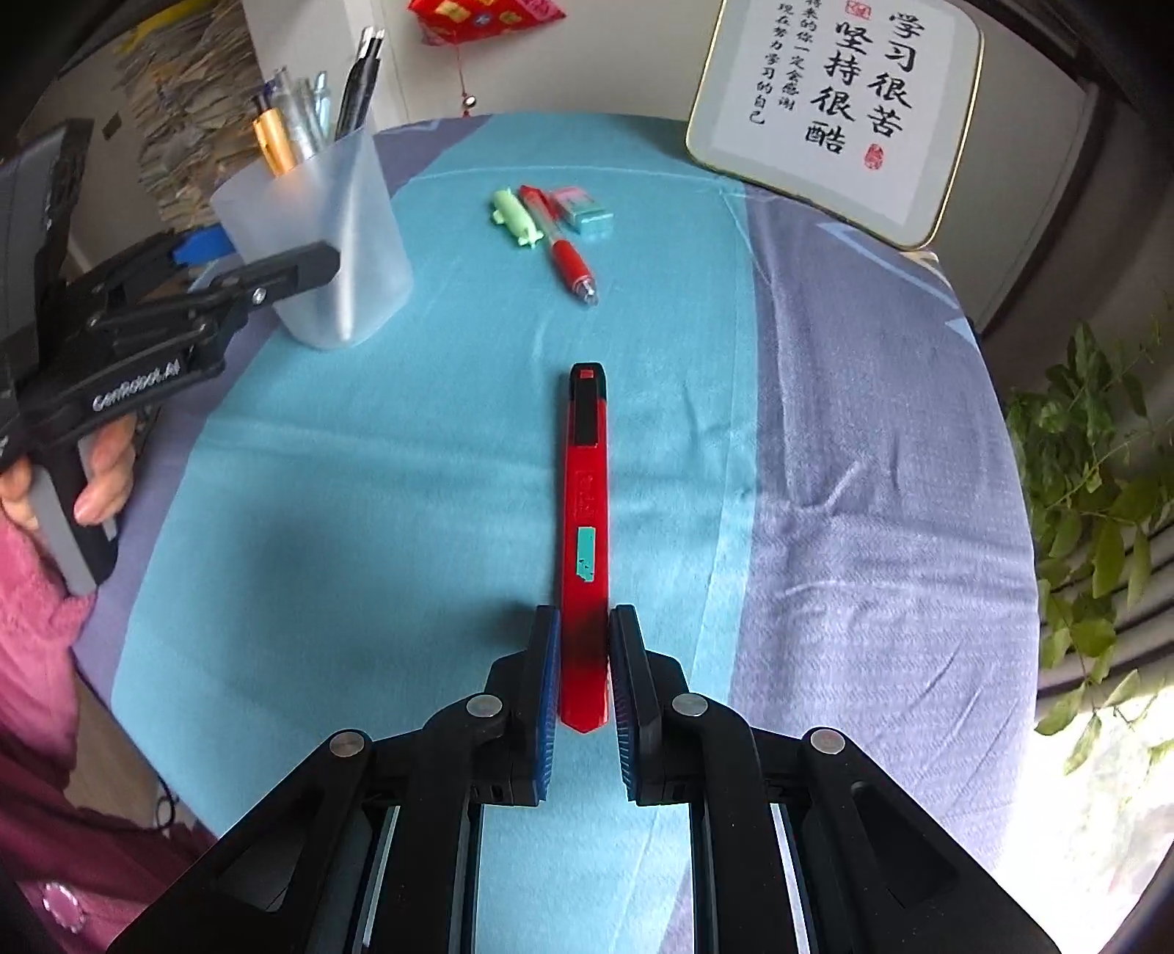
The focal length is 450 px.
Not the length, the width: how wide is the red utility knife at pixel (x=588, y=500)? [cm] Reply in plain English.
For the red utility knife at pixel (x=588, y=500), the width is 1.4 cm.

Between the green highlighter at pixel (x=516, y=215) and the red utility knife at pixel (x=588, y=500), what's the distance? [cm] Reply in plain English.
From the green highlighter at pixel (x=516, y=215) to the red utility knife at pixel (x=588, y=500) it is 17.7 cm.

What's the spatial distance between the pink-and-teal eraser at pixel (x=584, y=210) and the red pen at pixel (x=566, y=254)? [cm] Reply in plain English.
The real-world distance between the pink-and-teal eraser at pixel (x=584, y=210) and the red pen at pixel (x=566, y=254) is approximately 4.7 cm.

